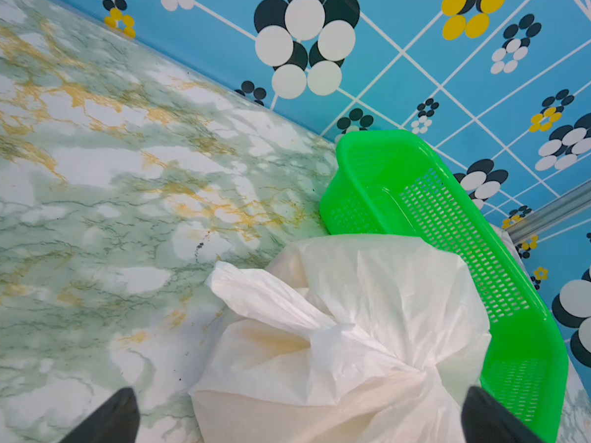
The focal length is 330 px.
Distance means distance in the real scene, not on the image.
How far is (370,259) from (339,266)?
24 mm

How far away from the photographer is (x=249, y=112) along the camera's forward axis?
1.580 feet

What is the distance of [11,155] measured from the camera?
0.273 metres

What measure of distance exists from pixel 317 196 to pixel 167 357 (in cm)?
28.5

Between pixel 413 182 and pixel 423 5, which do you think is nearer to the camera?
pixel 423 5

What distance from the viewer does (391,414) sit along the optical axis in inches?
7.87

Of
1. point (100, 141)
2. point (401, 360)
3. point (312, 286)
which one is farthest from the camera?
point (100, 141)

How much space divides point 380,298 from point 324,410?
0.261 feet

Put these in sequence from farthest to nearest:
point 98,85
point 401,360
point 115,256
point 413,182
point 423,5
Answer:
point 413,182 → point 423,5 → point 98,85 → point 115,256 → point 401,360

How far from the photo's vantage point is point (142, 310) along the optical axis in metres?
0.270

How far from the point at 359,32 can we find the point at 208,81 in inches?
9.19

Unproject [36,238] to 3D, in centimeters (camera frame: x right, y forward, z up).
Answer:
(-19.7, 25.4, -1.2)

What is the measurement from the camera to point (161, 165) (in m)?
0.350

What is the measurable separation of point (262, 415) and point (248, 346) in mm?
41

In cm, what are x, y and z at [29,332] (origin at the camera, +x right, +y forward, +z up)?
(-17.8, 22.5, -6.9)

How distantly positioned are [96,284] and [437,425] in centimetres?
25.9

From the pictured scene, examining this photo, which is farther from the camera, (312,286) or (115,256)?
(115,256)

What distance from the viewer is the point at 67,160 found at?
296 millimetres

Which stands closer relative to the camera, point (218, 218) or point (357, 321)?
point (357, 321)

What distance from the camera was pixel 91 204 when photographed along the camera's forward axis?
289 mm

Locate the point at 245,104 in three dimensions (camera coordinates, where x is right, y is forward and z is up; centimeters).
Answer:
(-7.3, 48.7, 16.2)

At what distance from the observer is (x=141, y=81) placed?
0.394 metres

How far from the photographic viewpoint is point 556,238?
0.797 m
